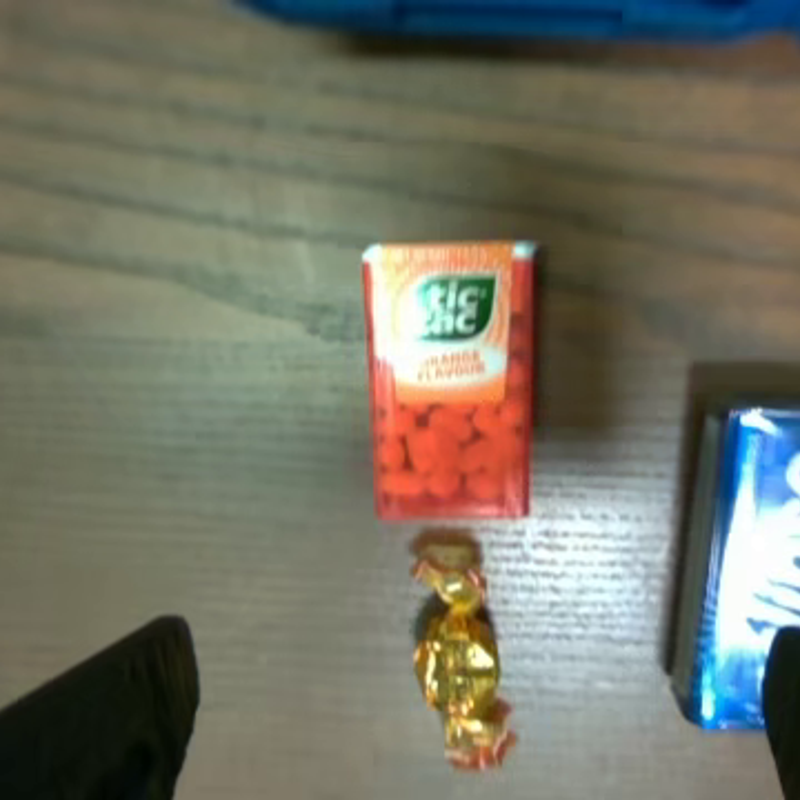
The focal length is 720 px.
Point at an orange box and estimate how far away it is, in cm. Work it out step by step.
Position in the image: (447, 378)
Edge pixels: (450, 243), (450, 518)
Apparent span = 518 − 243 = 275 px
Actual span ≈ 6.3 cm
Distance = focal length × actual span / apparent span = 720 × 6.3 / 275 = 16.5 cm
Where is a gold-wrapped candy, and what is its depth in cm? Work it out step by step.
Position in the image: (458, 681)
Edge pixels: (414, 656), (497, 641)
Apparent span = √((497 − 414)² + (656 − 641)²) = 84 px
Actual span ≈ 2.1 cm
Distance = focal length × actual span / apparent span = 720 × 2.1 / 84 = 18.0 cm
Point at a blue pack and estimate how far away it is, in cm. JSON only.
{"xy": [781, 565], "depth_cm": 15.8}
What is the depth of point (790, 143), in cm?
16.9
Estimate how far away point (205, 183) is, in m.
0.170
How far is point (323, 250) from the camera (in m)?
0.172
